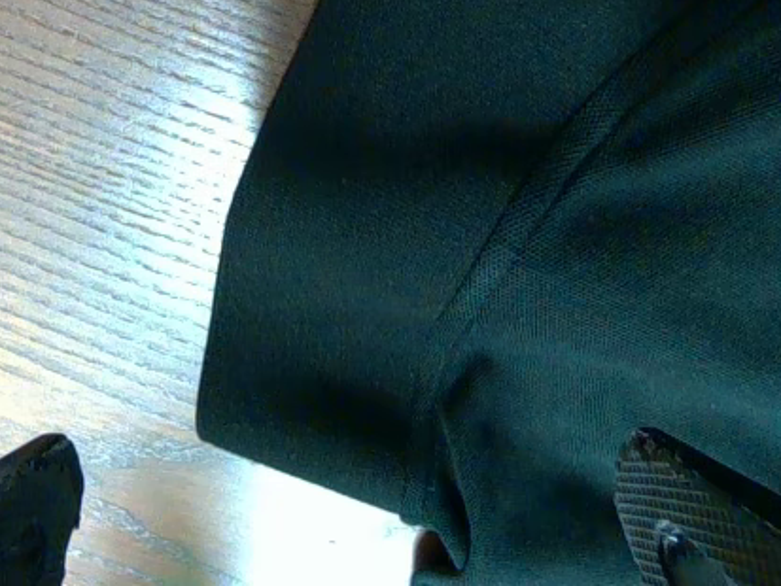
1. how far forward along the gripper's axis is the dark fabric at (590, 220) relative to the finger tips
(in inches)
Roughly 2.6 in.
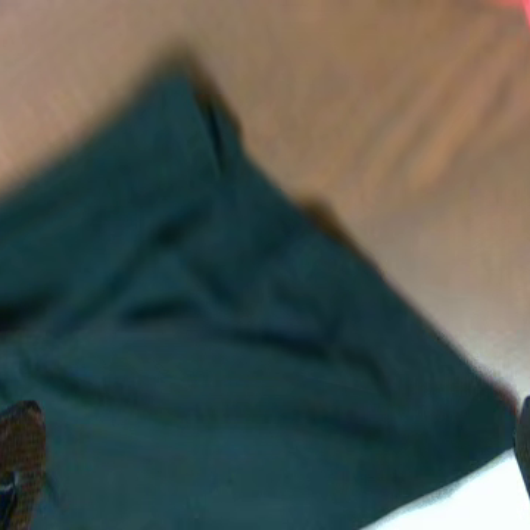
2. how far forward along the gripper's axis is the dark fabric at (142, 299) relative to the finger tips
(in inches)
Roughly 8.5 in.
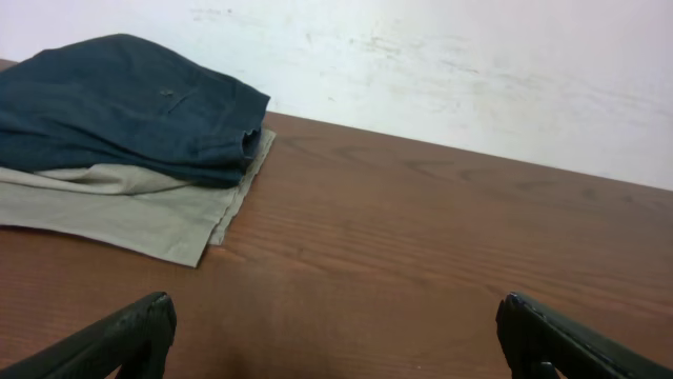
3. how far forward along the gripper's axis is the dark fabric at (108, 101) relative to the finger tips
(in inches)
Roughly 10.3 in.
